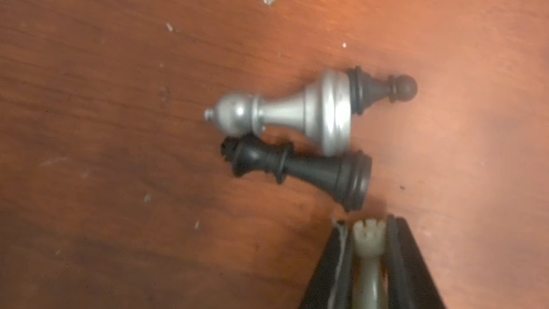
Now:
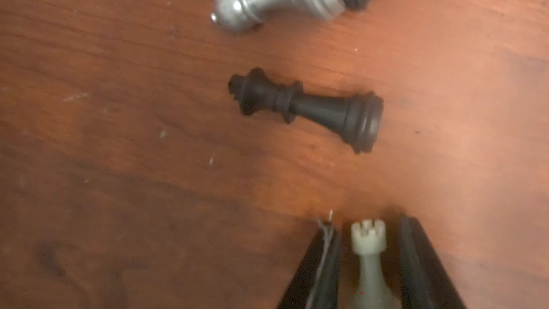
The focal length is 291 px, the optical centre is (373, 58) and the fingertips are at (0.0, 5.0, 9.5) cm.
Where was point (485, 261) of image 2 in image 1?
out of view
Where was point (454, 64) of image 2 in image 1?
[435, 123]
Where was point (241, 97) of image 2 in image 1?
[234, 160]
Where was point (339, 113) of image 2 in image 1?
[331, 173]
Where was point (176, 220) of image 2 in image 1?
[155, 290]
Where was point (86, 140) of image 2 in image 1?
[60, 207]
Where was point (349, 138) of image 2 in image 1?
[340, 197]
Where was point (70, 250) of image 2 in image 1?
out of view
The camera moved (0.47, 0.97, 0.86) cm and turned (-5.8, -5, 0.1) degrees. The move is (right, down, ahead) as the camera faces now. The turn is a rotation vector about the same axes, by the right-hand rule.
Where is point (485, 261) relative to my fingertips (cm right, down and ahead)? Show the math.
Same point in image 1: out of view, so can't triangulate
Estimated depth ≈ 10.0 cm
Right of the camera ≈ 3.9 cm
Down from the camera ≈ 6.5 cm
From the fingertips = (right, down, depth) − fingertips = (3.9, 6.5, 10.0) − (0.0, 5.0, 9.5) = (3.9, 1.5, 0.5) cm
Between the fingers? maybe
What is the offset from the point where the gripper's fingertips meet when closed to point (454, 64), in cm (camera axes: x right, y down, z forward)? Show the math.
Same point in image 1: (435, 123)
Lens distortion: small, but non-square pixels can throw off triangulation
Estimated depth ≈ 10.0 cm
Right of the camera = (x − centre x) × depth / focal length = (454 − 373) × 10.0 / 291 = 2.8 cm
Down from the camera = (y − centre y) × depth / focal length = (64 − 58) × 10.0 / 291 = 0.2 cm
From the fingertips = (right, down, depth) − fingertips = (2.8, 0.2, 10.0) − (0.0, 5.0, 9.5) = (2.8, -4.8, 0.5) cm
Between the fingers? no
